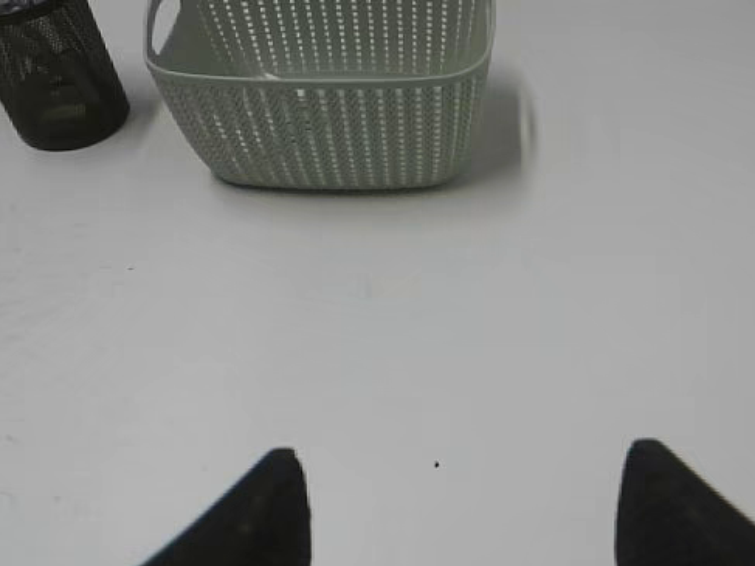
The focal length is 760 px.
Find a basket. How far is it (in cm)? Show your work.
Pixel: (293, 93)
Endpoints: (163, 95), (481, 95)
Size in the image = 481 − 163 = 318 px
True size ≈ 18.4 cm
Depth = focal length × true size ÷ size in the image = 760 × 18.4 ÷ 318 = 44.0 cm
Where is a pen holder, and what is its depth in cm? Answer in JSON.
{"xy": [42, 53], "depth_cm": 48.4}
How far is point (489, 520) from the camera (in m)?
0.357
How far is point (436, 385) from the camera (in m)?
0.405
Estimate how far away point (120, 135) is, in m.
0.538
